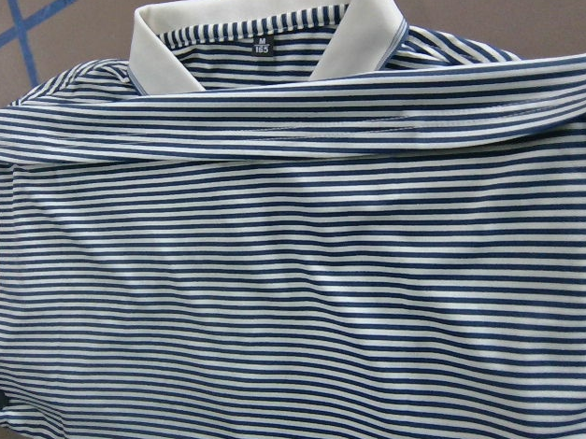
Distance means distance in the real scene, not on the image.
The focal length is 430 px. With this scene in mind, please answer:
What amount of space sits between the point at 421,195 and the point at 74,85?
10.78 inches

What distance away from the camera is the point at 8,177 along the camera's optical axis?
1.197 ft

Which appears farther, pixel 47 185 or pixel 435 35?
pixel 47 185

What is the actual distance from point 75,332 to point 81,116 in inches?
6.94

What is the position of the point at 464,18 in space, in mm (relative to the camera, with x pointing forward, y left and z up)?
(243, -98, 114)

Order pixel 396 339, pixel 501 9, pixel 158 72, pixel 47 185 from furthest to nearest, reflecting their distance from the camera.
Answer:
pixel 47 185
pixel 158 72
pixel 396 339
pixel 501 9

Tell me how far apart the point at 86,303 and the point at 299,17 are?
0.274 metres

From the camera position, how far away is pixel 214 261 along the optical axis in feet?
1.030

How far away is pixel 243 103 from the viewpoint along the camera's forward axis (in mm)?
286

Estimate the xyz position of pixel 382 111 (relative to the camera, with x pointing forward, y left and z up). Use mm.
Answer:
(263, -55, 66)

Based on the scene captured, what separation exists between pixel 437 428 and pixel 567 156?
7.13 inches

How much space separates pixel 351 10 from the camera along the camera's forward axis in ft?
0.869

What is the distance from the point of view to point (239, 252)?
30.6 cm

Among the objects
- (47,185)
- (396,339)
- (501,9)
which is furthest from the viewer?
(47,185)

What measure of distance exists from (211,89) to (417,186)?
0.524ft

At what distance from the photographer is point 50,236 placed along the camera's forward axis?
14.12 inches

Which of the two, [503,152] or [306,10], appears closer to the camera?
[503,152]

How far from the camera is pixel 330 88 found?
10.59 inches

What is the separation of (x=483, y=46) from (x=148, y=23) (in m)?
0.222

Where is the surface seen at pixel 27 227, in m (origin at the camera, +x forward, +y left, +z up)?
(0.366, 0.224, -0.007)

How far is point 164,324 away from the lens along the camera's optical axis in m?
0.333

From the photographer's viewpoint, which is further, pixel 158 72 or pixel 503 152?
pixel 158 72

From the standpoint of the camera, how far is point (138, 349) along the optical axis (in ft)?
1.123
